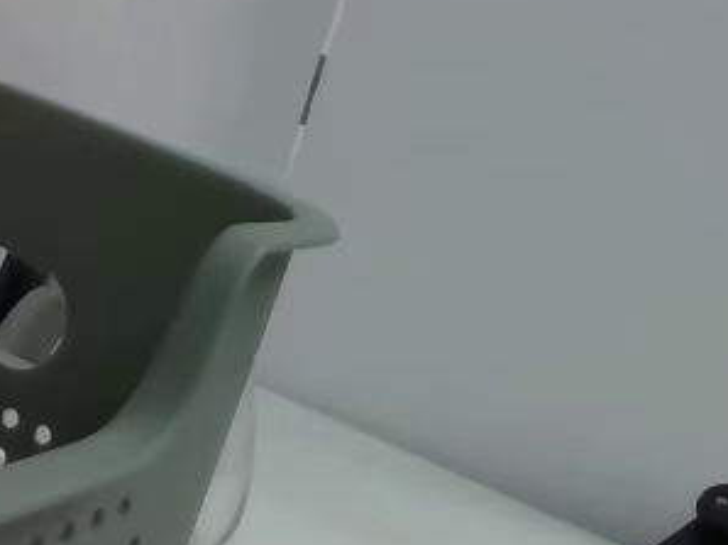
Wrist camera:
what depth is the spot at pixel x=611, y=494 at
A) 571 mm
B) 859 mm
B) 859 mm
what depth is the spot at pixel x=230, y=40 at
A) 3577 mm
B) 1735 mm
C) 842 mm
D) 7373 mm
C) 842 mm
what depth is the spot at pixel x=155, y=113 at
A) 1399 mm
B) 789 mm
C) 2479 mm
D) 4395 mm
B) 789 mm
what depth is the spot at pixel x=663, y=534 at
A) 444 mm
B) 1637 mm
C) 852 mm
C) 852 mm
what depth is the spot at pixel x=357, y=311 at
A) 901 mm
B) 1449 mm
A) 901 mm
